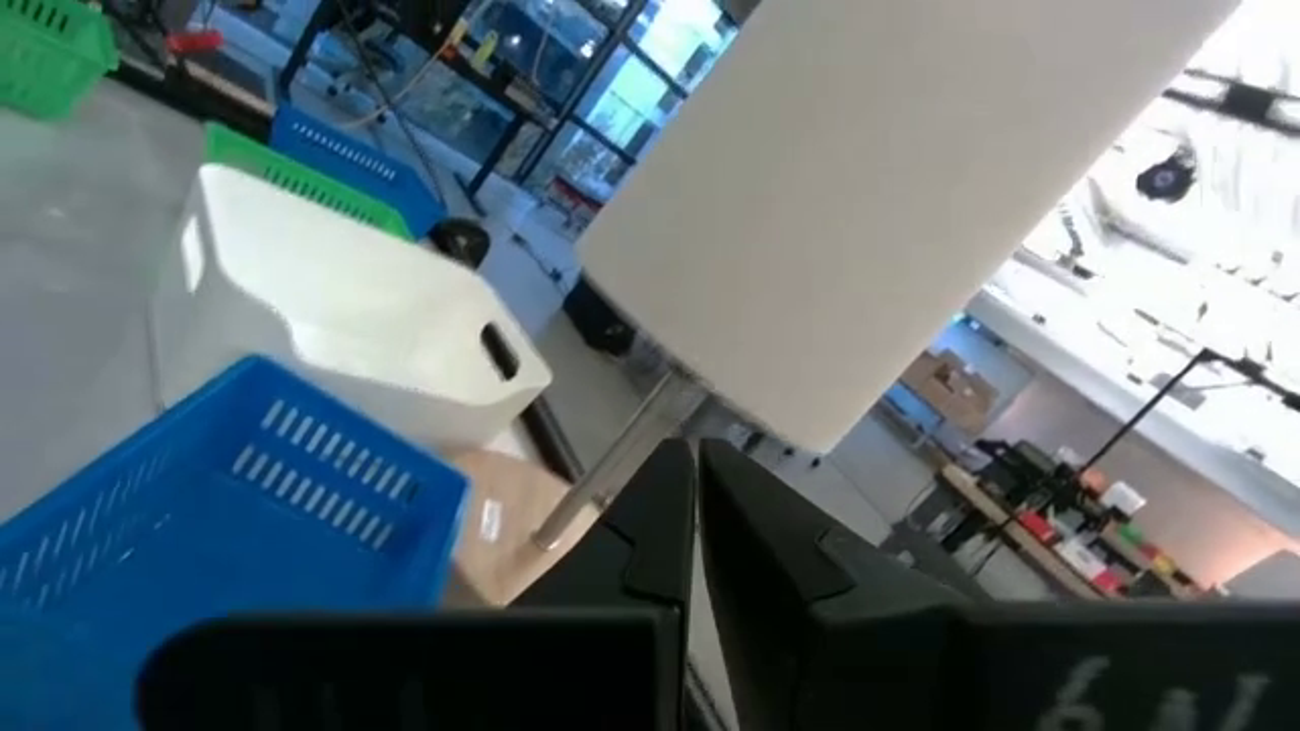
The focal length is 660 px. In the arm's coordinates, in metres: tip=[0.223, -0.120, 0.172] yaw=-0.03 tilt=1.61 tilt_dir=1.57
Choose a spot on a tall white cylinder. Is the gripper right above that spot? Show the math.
Tall white cylinder: at (892, 204)
Going straight down, the gripper lands: below the picture
Offset right in the picture ≈ 0.042 m
Offset up in the picture ≈ 0.148 m
Picture right, in the arm's axes = (cos(yaw), sin(yaw)) = (cos(-0.03), sin(-0.03)) = (1.000, -0.030)
Picture up, in the arm's axes = (-sin(yaw), cos(yaw)) = (0.030, 1.000)
Move = offset right × picture right + offset up × picture up = 0.042 × (1.000, -0.030) + 0.148 × (0.030, 1.000) = (0.046, 0.147) m
Goal = tip + move = (0.223, -0.120) + (0.046, 0.147) = (0.269, 0.027) m
Length of the move = √(0.046² + 0.147²) = 0.154 m
Lined up (within 0.02 m)? 0.154 ≥ 0.02, so no
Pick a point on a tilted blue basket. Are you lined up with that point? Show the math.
Tilted blue basket: at (224, 498)
Going straight down, the gripper lands: below the picture
Offset right in the picture ≈ -0.093 m
Offset up in the picture ≈ 0.147 m
Picture right, in the arm's axes = (cos(yaw), sin(yaw)) = (cos(-0.03), sin(-0.03)) = (1.000, -0.030)
Picture up, in the arm's axes = (-sin(yaw), cos(yaw)) = (0.030, 1.000)
Move = offset right × picture right + offset up × picture up = -0.093 × (1.000, -0.030) + 0.147 × (0.030, 1.000) = (-0.089, 0.150) m
Goal = tip + move = (0.223, -0.120) + (-0.089, 0.150) = (0.134, 0.030) m
Length of the move = √((-0.089)² + 0.150²) = 0.174 m
Lined up (within 0.02 m)? 0.174 ≥ 0.02, so no
